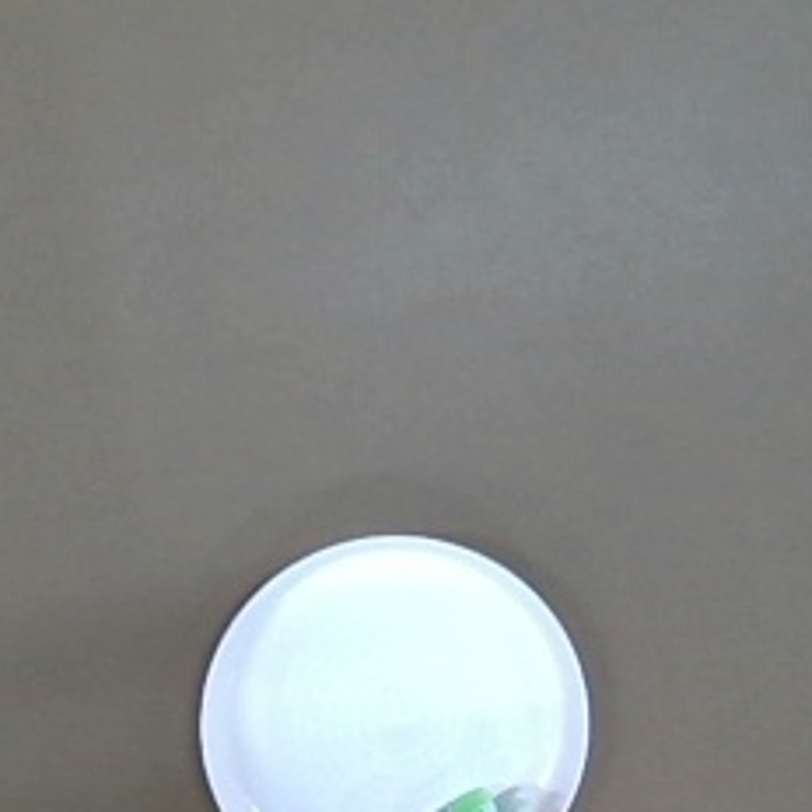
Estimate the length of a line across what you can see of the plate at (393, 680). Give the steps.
Physical span ≈ 18.5 cm
Edge pixels: (201, 724), (586, 724)
Span in pixels = 586 - 201 = 385 px
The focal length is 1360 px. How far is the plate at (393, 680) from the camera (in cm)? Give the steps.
Depth = focal length × physical span / span in pixels = 1360 × 18.5 / 385 = 65.4 cm
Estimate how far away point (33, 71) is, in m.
0.62
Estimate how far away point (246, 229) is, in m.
0.63
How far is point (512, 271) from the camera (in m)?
0.63
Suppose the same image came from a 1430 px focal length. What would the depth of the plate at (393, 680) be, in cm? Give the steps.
Depth = focal length × physical span / span in pixels = 1430 × 18.5 / 385 = 68.7 cm
